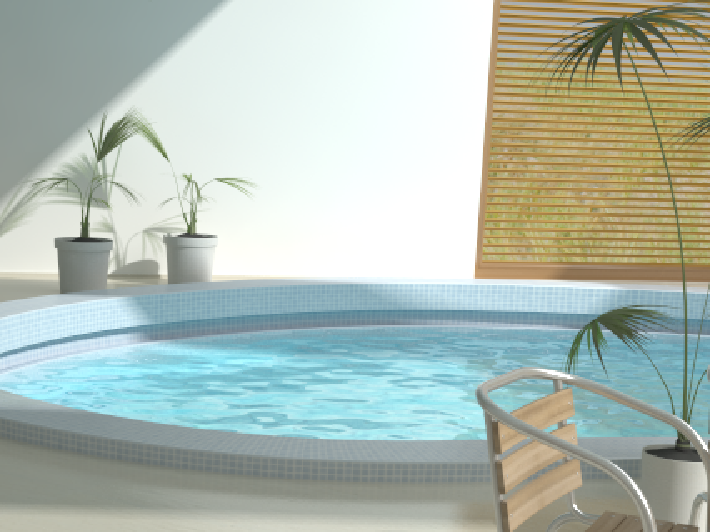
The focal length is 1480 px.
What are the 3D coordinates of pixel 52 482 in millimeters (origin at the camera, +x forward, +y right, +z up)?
(5150, -1074, -767)

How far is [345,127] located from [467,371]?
299 cm

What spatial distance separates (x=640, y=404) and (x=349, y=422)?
13.2ft

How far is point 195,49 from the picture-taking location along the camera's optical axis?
37.2ft

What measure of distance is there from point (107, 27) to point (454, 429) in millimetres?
4936

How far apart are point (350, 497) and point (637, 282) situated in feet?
25.6

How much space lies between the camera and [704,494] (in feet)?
13.5

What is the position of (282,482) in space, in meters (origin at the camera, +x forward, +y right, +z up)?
(5.35, -0.26, -0.79)

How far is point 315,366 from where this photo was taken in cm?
933

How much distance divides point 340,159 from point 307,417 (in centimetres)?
432

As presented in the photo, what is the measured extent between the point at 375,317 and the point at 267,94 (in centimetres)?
192

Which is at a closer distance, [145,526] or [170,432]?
[145,526]

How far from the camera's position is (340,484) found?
17.6 feet

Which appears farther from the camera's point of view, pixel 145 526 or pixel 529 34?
pixel 529 34

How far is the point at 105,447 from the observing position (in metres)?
5.56

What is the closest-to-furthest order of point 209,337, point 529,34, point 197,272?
point 209,337
point 197,272
point 529,34

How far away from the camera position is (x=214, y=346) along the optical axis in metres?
9.90

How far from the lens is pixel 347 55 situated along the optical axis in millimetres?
11677

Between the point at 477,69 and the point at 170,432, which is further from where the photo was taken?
the point at 477,69

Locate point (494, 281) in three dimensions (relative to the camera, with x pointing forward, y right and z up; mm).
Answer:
(11606, 1071, -123)

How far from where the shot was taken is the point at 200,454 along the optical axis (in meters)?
5.44

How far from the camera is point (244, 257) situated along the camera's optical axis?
11615 millimetres

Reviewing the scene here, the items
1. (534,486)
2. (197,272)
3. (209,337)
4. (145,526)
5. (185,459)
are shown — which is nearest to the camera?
(534,486)
